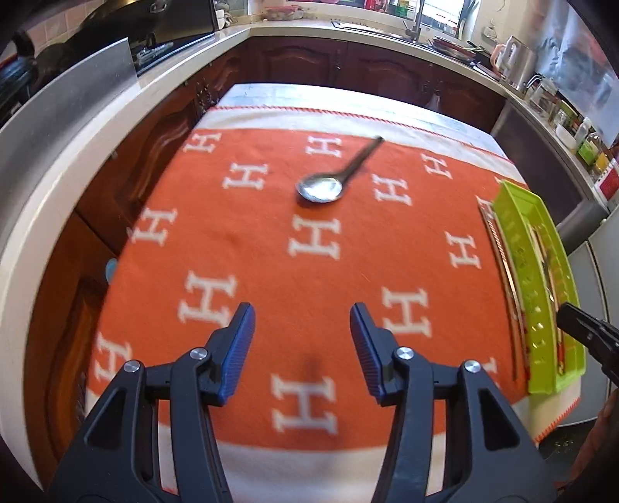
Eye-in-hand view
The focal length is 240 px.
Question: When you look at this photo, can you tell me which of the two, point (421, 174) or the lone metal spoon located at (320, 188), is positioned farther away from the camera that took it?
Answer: Point (421, 174).

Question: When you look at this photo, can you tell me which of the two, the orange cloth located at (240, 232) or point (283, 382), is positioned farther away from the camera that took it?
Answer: The orange cloth located at (240, 232).

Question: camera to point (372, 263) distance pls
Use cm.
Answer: About 21.6 centimetres.

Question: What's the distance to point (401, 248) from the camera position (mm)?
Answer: About 226 millimetres.

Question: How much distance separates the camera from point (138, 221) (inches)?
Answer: About 8.8 inches.

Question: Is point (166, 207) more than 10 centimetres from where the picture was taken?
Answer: Yes.

